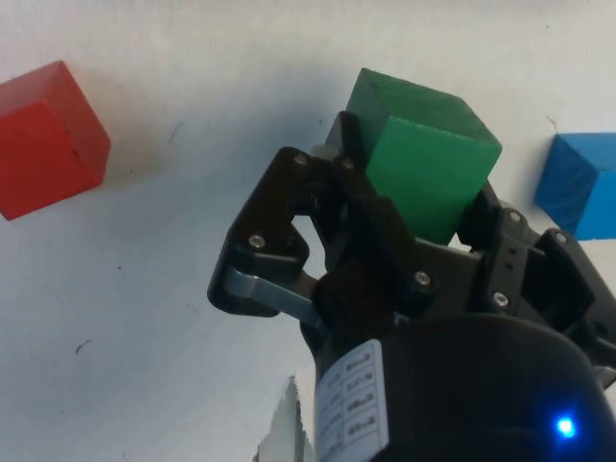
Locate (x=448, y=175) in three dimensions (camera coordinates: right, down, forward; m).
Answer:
(0.048, -0.023, 0.202)

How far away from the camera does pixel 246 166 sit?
1.133ft

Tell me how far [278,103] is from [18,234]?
170mm

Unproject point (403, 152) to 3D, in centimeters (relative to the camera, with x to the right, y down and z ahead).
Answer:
(3.2, -3.0, 19.8)

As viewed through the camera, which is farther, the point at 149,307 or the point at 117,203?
the point at 149,307

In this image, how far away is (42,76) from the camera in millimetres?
281

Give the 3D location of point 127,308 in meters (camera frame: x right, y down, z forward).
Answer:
(-0.121, 0.044, 0.390)

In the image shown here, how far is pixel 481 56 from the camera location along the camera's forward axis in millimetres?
331

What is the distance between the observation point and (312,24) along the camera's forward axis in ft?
1.000

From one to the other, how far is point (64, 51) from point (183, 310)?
0.181 meters

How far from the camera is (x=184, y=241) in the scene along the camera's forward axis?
0.368 m

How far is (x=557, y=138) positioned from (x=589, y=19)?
7.1cm

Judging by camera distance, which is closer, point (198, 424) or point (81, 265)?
point (81, 265)

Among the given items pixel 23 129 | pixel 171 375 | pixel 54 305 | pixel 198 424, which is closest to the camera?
pixel 23 129

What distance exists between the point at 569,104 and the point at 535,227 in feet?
0.296

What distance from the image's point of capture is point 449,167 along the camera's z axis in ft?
0.659

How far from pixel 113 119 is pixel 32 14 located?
61mm

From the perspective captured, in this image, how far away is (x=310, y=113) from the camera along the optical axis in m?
0.333

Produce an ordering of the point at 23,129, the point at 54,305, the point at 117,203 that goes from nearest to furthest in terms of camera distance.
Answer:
the point at 23,129
the point at 117,203
the point at 54,305

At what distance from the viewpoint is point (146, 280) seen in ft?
1.247

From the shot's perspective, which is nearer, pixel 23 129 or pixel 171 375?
pixel 23 129

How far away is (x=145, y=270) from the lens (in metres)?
0.376

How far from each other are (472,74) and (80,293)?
275mm
